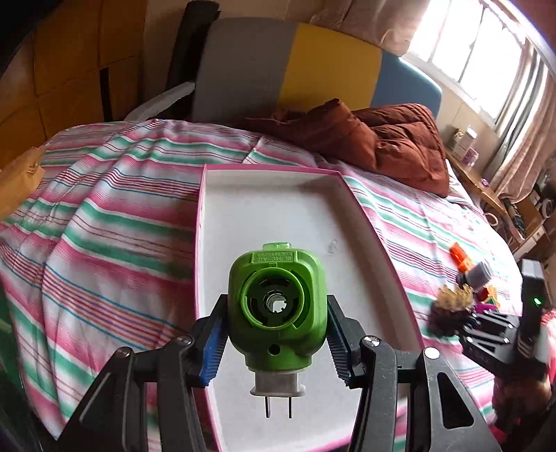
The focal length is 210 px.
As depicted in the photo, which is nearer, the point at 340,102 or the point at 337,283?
the point at 337,283

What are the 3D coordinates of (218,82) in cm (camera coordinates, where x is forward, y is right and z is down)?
(69.0, -24.4, -67.9)

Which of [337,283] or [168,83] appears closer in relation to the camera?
[337,283]

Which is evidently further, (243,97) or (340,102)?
(243,97)

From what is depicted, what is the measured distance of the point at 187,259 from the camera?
19.9cm

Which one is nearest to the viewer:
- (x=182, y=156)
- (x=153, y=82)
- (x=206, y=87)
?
(x=182, y=156)

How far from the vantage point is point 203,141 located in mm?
330

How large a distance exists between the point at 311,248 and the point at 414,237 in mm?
203

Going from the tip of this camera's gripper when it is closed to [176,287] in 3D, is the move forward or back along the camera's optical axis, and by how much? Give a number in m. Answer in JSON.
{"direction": "forward", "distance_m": 0.048}

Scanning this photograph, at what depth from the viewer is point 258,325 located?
0.278 ft

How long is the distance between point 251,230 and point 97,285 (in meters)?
0.180

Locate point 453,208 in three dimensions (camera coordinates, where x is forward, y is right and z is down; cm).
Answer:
(42.5, 47.9, -9.4)

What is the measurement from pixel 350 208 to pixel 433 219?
25.0 cm

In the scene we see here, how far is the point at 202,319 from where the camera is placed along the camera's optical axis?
0.091 m

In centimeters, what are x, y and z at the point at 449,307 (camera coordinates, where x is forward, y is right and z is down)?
(18.5, 20.8, 7.8)

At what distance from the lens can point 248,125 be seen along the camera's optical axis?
0.402 meters

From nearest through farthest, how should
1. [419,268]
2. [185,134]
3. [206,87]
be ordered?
1. [419,268]
2. [185,134]
3. [206,87]

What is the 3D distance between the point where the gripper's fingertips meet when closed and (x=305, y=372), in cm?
7.8

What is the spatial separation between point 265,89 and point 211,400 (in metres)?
0.952

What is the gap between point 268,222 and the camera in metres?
0.241

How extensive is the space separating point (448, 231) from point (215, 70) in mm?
989

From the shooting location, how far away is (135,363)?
6.2 centimetres

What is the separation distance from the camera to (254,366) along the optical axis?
3.45 inches

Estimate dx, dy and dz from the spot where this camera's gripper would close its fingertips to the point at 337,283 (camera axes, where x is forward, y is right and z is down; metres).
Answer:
(0.079, 0.063, 0.006)

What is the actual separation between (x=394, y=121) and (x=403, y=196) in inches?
12.26

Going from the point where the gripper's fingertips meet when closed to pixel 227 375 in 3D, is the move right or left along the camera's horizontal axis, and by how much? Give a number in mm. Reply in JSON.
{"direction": "left", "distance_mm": 38}

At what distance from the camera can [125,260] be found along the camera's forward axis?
0.181 m
